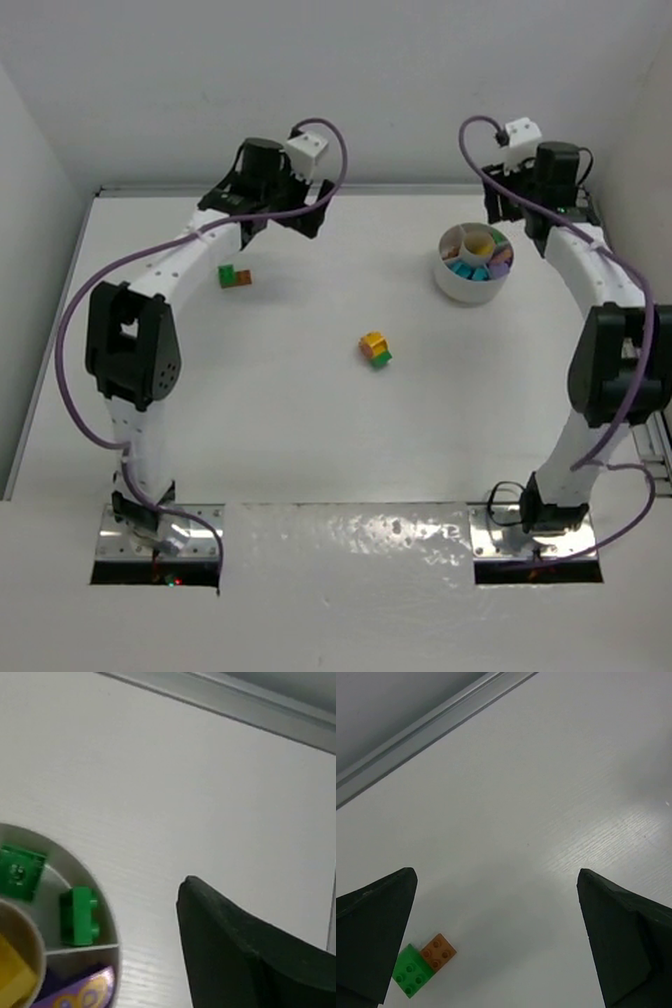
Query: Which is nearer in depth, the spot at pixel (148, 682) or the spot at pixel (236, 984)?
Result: spot at pixel (236, 984)
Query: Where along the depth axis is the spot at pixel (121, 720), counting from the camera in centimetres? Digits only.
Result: 37.9
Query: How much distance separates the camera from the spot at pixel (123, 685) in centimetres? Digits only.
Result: 38.5
